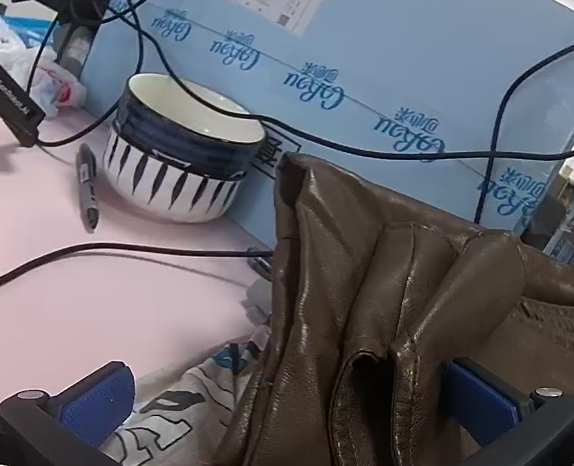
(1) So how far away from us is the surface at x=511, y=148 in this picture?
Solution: 28.7 centimeters.
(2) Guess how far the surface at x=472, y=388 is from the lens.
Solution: 12.0 centimeters.
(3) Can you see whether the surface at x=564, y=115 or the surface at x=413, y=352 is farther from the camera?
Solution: The surface at x=564, y=115.
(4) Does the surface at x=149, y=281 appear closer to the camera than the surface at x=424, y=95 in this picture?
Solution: Yes.
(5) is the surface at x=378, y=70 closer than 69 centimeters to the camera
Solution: Yes.
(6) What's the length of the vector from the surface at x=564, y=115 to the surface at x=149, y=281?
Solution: 28.0 centimeters.
